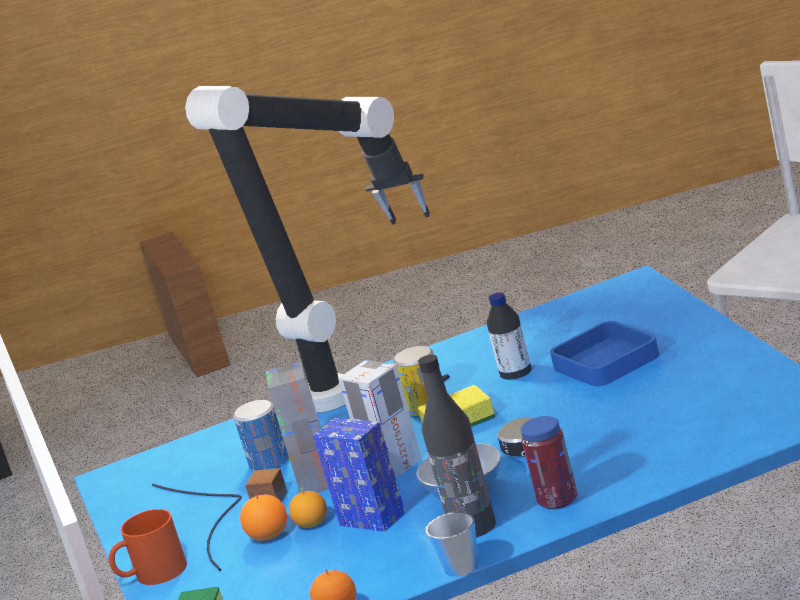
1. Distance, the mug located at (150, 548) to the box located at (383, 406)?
Approx. 0.45 m.
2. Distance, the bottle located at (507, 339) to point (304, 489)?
Approx. 0.48 m.
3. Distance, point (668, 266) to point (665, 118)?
Approx. 0.65 m.
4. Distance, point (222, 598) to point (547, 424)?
Approx. 0.58 m.
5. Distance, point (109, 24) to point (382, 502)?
Approx. 3.26 m.
